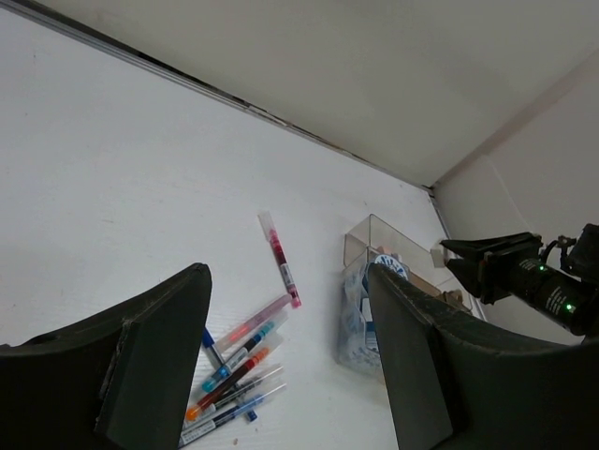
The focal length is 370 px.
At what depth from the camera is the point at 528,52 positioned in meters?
0.681

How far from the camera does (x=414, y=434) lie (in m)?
0.089

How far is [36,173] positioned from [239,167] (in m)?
0.253

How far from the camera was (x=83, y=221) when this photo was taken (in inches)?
14.11

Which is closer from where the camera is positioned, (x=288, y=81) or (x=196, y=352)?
(x=196, y=352)

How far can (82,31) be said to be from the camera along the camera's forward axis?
50.2 cm

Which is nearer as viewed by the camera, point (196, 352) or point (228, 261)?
point (196, 352)

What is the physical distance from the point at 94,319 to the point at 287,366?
351mm

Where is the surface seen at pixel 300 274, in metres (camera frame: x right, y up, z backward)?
(-0.002, -0.060, -0.500)

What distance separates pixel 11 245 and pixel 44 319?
0.073 meters

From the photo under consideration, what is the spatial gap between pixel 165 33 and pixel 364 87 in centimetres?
35.1

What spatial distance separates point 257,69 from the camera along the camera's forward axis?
614mm

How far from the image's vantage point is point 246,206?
20.00 inches

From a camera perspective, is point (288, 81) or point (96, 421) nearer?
point (96, 421)

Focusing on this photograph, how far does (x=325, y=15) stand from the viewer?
0.557 meters

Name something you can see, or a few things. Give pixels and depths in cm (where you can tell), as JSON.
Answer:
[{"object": "red pen", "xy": [280, 260], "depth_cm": 48.7}, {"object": "clear compartment box", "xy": [370, 244]}]

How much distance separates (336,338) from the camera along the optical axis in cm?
47.8

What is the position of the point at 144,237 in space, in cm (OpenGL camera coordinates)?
(-16.8, -0.8, -38.9)
